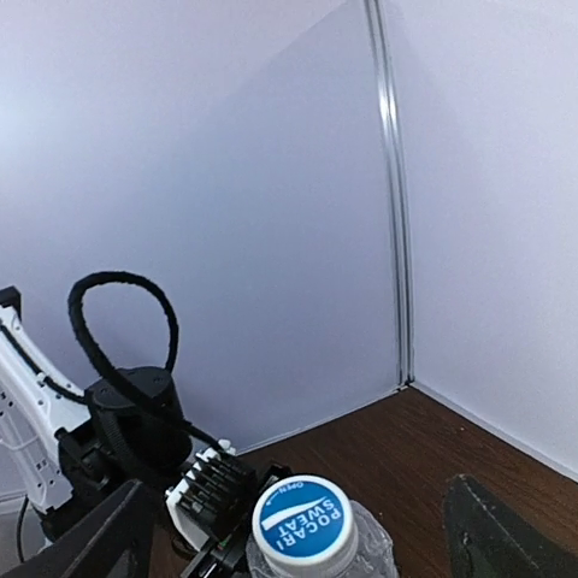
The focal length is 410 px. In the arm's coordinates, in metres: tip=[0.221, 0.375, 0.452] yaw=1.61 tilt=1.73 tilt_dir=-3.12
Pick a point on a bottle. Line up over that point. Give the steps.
Bottle: pixel (308, 530)
Going straight down, the gripper lands at: (308, 555)
Gap right in the picture ≈ 0.000 m
Gap up in the picture ≈ 0.007 m
Picture right, in the arm's axes = (cos(yaw), sin(yaw)) = (cos(1.61), sin(1.61)) = (-0.039, 0.999)
Picture up, in the arm's axes = (-sin(yaw), cos(yaw)) = (-0.999, -0.039)
Move = gap right · picture right + gap up · picture up = 0.000 · (-0.039, 0.999) + 0.007 · (-0.999, -0.039) = (-0.007, 0.000) m
New position = tip + move = (0.221, 0.375) + (-0.007, 0.000) = (0.214, 0.375) m
Distance to move = √((-0.007)² + 0.000²) = 0.007 m
Lined up already (within 0.02 m)? 0.007 < 0.02, so yes
